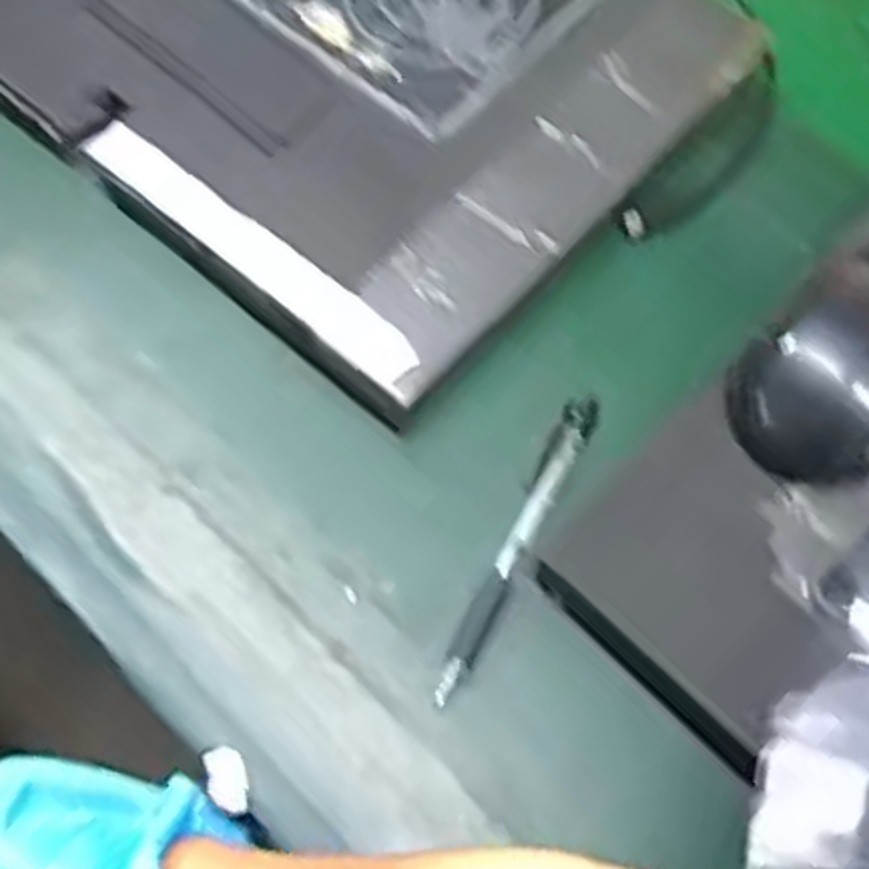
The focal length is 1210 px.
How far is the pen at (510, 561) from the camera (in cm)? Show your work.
Opposite edges: (589, 397), (433, 704)
Real size across the view: about 13.3 cm
Apparent size = sqrt((589 - 433)^2 + (704 - 397)^2) = 344 px
Distance from the camera = focal length * real size / apparent size = 1210 * 13.3 / 344 = 46.8 cm
